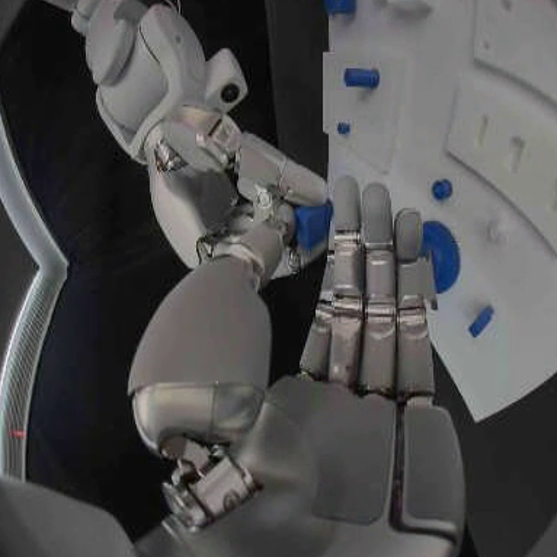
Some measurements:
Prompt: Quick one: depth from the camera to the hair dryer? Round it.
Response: not in this picture

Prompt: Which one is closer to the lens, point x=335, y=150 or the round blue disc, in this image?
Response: the round blue disc

